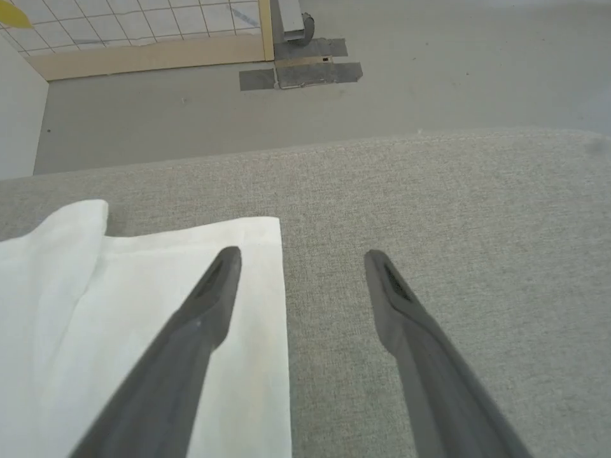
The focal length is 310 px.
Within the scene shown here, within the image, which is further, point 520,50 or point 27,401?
point 520,50

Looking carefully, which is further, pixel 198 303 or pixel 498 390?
pixel 498 390

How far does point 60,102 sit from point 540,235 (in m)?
0.811

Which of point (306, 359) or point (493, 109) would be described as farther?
point (493, 109)

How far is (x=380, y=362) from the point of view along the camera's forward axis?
137 millimetres

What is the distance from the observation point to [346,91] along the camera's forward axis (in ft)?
2.058

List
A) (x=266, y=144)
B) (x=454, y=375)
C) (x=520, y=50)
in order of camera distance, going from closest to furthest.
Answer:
(x=454, y=375)
(x=266, y=144)
(x=520, y=50)

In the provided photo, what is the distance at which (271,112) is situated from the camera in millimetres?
606

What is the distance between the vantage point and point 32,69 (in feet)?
1.879

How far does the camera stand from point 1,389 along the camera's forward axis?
0.122m

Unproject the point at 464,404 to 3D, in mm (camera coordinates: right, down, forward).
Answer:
(32, 35, 63)

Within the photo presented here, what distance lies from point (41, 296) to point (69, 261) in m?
0.020

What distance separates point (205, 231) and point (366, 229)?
0.082 metres

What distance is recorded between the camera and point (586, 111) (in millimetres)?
651

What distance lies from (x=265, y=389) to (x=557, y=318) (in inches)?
5.47

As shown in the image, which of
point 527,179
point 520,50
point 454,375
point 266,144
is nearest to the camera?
point 454,375

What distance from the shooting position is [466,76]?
65.5 cm

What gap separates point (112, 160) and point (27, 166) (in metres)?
0.160

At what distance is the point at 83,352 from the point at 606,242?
26.5cm

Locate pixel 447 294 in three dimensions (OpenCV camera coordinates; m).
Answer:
(0.067, 0.031, 0.151)

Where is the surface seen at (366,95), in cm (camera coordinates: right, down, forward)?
(12.1, -26.5, 62.6)

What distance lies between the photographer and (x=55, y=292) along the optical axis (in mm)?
136

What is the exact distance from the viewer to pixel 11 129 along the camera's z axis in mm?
517
